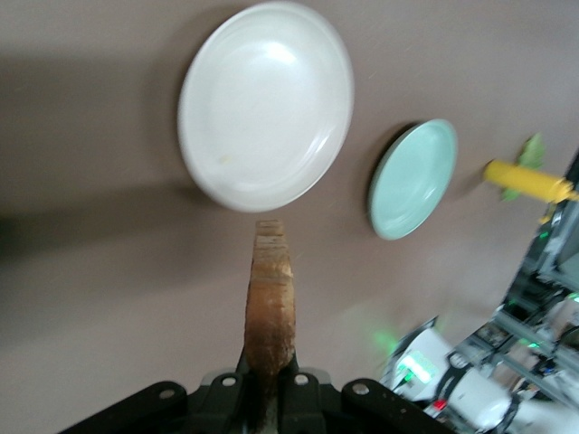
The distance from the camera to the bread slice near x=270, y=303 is 12.6cm.
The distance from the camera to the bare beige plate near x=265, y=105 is 36.2cm.
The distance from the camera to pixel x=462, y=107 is 61.2cm.
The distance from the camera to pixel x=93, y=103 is 27.5cm.
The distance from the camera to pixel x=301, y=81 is 37.6cm.
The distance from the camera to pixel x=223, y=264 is 42.8cm.
